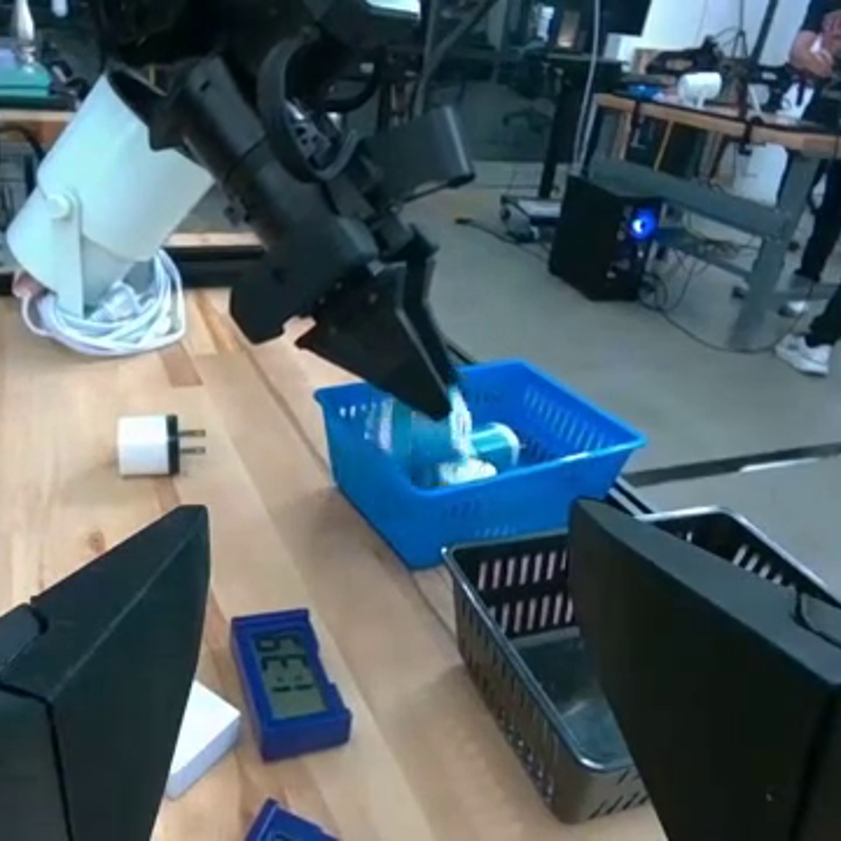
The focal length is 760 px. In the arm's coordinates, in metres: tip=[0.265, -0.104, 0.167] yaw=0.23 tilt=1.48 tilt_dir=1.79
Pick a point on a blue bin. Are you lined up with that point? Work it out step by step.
Blue bin: pixel (379, 491)
Spot straight below the gripper: below the picture
Error right in the picture: about 0.021 m
Error up in the picture: about 0.246 m
Picture right, in the arm's axes = (cos(yaw), sin(yaw)) = (cos(0.23), sin(0.23)) = (0.974, 0.228)
Picture up, in the arm's axes = (-sin(yaw), cos(yaw)) = (-0.228, 0.974)
Move = error right * picture right + error up * picture up = 0.021 * (0.974, 0.228) + 0.246 * (-0.228, 0.974) = (-0.036, 0.244) m
Target = tip + move = (0.265, -0.104) + (-0.036, 0.244) = (0.229, 0.140) m
Length of the move = sqrt((-0.036)^2 + 0.244^2) = 0.247 m
Lined up (within 0.02 m)? 0.247 >= 0.02, so no
